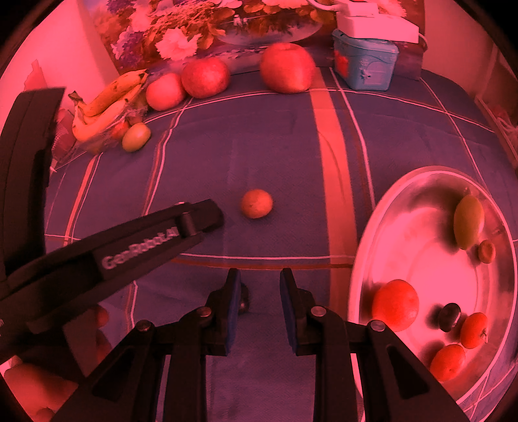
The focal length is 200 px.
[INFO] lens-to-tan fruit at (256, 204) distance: 15.8 cm
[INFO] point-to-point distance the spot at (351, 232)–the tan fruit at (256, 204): 8.1 cm
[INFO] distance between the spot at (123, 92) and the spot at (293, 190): 32.9 cm
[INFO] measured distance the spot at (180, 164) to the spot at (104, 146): 23.2 cm
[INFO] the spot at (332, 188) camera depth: 16.4 cm
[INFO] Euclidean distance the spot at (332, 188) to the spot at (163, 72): 36.5 cm
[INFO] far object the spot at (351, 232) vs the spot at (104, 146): the spot at (104, 146)
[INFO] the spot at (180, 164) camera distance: 21.5 cm
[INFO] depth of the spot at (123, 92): 22.6 cm
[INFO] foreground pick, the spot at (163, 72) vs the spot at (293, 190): the spot at (293, 190)
